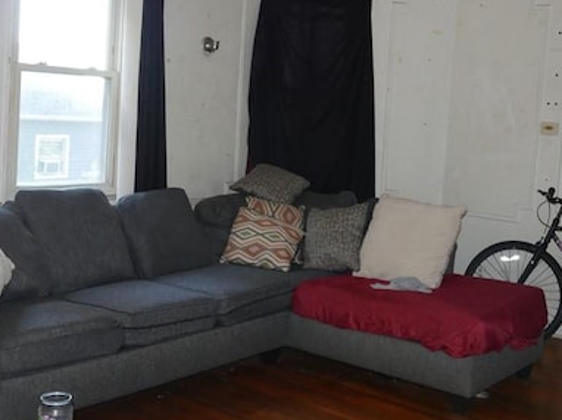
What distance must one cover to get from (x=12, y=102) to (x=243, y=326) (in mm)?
1717

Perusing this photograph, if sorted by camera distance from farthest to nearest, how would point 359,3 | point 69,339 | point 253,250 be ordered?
1. point 359,3
2. point 253,250
3. point 69,339

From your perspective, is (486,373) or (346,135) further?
(346,135)

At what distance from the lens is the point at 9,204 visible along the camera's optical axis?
4.02 meters

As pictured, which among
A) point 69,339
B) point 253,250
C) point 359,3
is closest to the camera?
point 69,339

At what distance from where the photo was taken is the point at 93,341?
3.45 meters

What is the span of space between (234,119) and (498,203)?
1970 mm

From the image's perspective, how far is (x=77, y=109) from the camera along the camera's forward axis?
15.3ft

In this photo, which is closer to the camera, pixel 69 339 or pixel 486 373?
pixel 69 339

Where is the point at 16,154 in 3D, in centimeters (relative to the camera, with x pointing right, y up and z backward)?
(-142, 30, -434)

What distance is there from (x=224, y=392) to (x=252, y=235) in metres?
1.00

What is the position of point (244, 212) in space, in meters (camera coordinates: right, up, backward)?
(-0.22, -0.01, -4.83)

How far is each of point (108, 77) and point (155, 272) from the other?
1257 millimetres

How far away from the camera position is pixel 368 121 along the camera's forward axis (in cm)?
572

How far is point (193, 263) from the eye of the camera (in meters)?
4.60

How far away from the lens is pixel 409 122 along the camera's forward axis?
5.85 m

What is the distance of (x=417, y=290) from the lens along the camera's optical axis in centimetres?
429

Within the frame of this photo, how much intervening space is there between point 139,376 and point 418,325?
53.7 inches

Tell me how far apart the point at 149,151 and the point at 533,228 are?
2695mm

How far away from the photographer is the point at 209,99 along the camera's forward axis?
212 inches

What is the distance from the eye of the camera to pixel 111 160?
487cm

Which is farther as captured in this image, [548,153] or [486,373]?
[548,153]

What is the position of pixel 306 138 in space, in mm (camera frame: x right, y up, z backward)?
(184, 512, -5699)
